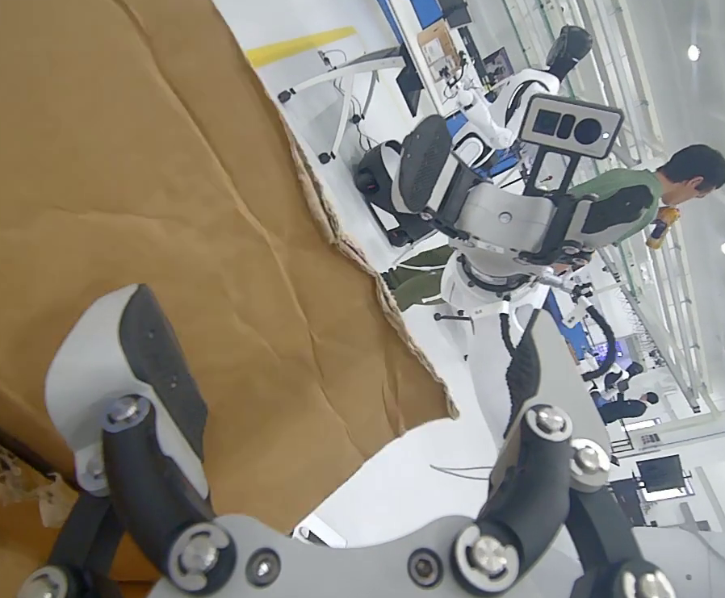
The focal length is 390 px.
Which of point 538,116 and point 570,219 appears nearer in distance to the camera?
point 570,219

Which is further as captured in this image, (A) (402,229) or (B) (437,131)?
(A) (402,229)

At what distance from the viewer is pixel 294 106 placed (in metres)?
2.27

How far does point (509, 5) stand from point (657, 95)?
96.05 inches

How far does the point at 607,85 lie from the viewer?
531.9cm

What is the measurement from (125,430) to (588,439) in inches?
3.87

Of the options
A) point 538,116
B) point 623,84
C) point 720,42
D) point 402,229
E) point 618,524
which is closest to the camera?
point 618,524

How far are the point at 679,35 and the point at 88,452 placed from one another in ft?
22.91

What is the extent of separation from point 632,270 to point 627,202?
20.745ft

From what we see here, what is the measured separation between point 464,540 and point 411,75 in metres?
2.29

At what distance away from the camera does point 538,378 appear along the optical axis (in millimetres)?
99

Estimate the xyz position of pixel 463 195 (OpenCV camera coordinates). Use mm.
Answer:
(69, -71, 267)

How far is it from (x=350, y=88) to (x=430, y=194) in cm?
290.2

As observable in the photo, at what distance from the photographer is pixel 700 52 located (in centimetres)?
449.2

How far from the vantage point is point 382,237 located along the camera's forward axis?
2.66 meters

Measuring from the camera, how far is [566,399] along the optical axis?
3.67 inches

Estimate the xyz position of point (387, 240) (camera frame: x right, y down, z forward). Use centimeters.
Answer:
(17.9, -40.5, 270.2)

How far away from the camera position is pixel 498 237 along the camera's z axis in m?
0.26

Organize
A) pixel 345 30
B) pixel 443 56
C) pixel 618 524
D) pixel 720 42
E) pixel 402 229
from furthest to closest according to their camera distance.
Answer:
pixel 720 42, pixel 345 30, pixel 402 229, pixel 443 56, pixel 618 524

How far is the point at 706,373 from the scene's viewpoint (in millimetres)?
5313

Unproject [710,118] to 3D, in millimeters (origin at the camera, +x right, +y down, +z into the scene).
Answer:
(4412, -2294, 4756)

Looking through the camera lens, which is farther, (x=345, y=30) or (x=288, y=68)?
(x=345, y=30)

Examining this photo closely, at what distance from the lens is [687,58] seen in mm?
4709
